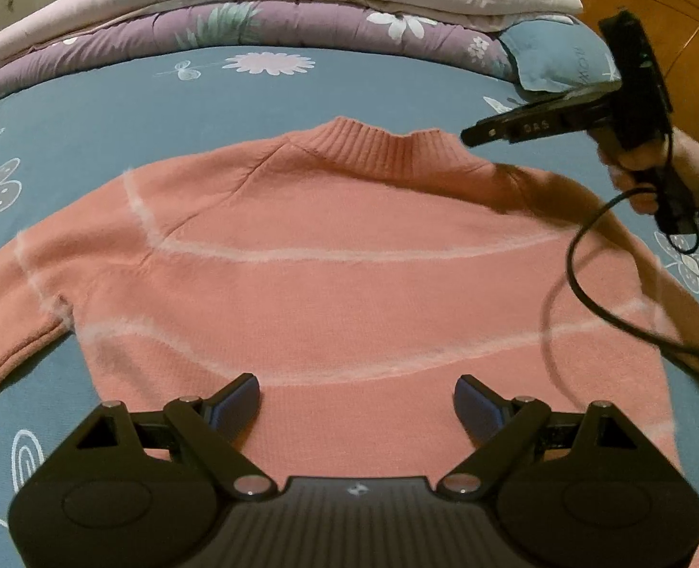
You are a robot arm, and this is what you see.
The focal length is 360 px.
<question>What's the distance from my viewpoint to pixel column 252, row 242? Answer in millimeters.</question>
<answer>Around 227 mm.</answer>
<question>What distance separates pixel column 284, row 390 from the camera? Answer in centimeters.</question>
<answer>Around 16.7 cm.</answer>
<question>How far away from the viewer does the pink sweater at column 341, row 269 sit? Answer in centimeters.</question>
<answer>Around 22.3 cm.</answer>
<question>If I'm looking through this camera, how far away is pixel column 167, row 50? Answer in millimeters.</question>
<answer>Around 517 mm.</answer>
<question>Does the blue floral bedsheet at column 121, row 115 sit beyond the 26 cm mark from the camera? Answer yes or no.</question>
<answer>Yes.</answer>
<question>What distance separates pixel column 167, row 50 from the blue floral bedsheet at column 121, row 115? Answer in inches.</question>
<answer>Around 12.2 in.</answer>
